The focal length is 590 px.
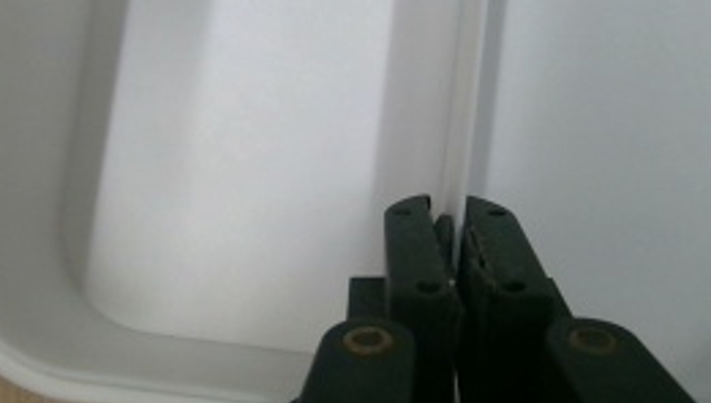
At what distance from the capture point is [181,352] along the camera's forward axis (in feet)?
0.423

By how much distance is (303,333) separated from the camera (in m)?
0.144

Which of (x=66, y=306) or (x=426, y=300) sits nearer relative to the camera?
(x=426, y=300)

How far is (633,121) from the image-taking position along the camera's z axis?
154 mm

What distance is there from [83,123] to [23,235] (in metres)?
0.036

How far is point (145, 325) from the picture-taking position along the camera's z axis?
142mm

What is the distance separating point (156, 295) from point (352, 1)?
8.7cm

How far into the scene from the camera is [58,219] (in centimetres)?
14.4

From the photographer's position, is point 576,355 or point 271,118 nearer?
point 576,355

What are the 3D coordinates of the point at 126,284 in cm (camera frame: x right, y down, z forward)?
(-5.4, 2.0, 14.2)

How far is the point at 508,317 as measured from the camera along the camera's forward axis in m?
0.077

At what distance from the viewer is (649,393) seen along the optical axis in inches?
2.33

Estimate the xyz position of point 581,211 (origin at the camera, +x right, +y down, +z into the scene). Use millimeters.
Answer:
(60, 3, 155)

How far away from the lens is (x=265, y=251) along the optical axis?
14.3 centimetres

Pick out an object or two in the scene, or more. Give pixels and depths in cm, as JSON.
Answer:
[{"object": "tray", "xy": [213, 91], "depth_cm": 14.8}]

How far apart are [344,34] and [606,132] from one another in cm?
7.3

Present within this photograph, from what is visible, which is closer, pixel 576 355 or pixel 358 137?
pixel 576 355
